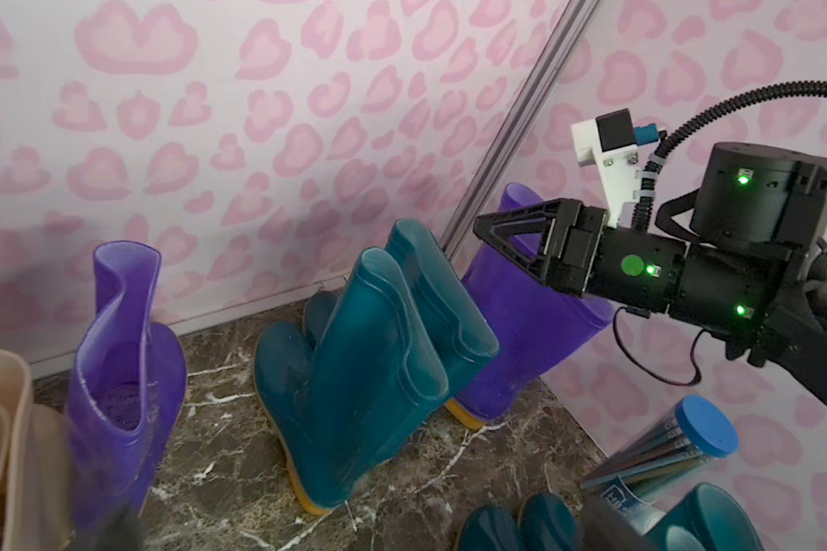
Does the dark teal boot at pixel (349, 394) lie closer than 600 mm to the tips of the claw?
=> Yes.
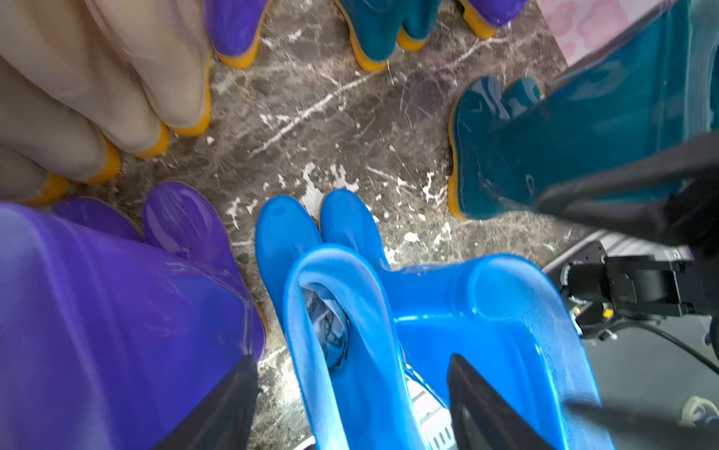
Does the purple rain boot at pixel (233, 17) lie closer than 600 mm to the tips of the claw?
=> Yes.
